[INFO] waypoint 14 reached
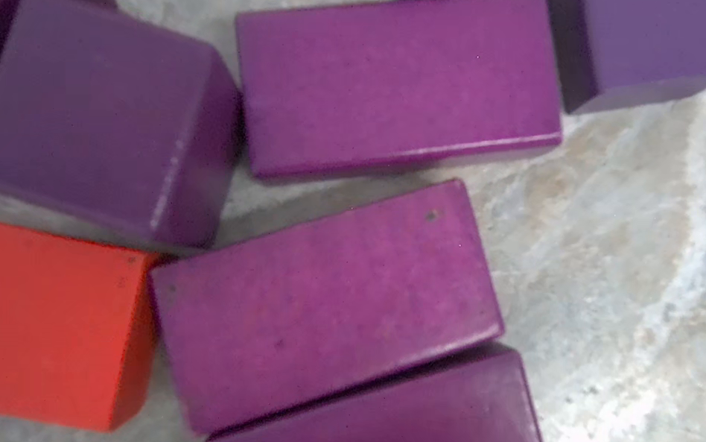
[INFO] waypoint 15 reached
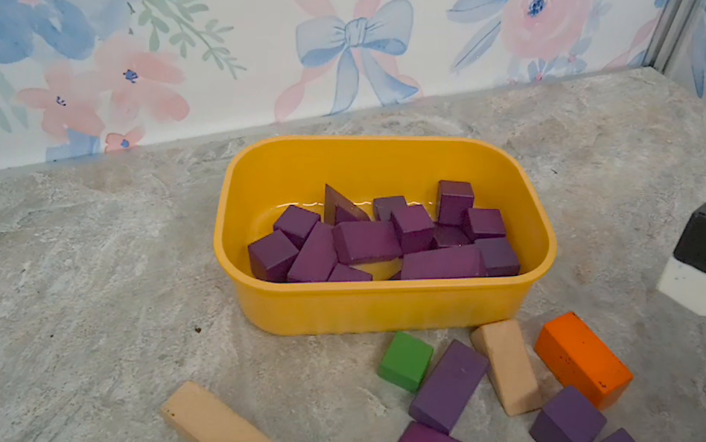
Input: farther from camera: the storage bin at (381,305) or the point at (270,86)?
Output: the point at (270,86)
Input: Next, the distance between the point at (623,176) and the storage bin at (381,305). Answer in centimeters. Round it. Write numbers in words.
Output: thirty-five centimetres
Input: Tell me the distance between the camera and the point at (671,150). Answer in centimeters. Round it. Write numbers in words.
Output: fifty-six centimetres
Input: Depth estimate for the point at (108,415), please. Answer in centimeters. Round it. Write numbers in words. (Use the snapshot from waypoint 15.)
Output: thirty-three centimetres
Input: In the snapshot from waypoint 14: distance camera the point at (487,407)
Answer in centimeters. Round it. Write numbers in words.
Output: nine centimetres
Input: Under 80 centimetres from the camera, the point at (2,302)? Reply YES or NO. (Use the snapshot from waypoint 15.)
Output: YES
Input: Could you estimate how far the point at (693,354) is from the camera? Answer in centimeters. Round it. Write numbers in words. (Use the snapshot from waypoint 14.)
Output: ten centimetres
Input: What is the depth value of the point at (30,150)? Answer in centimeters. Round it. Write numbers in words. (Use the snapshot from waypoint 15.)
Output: fifty-two centimetres
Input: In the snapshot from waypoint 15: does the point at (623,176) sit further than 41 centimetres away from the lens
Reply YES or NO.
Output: YES
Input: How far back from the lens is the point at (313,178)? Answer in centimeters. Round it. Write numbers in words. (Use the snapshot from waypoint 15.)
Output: forty-five centimetres
